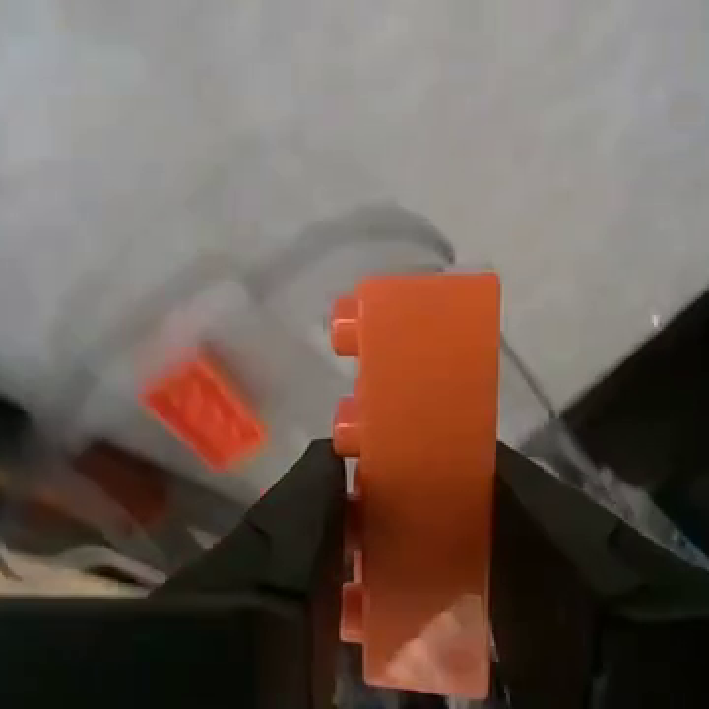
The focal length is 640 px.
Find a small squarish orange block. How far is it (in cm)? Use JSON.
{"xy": [190, 396], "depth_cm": 28.1}
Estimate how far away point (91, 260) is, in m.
0.26
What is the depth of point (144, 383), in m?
0.30
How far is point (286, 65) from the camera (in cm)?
23.6
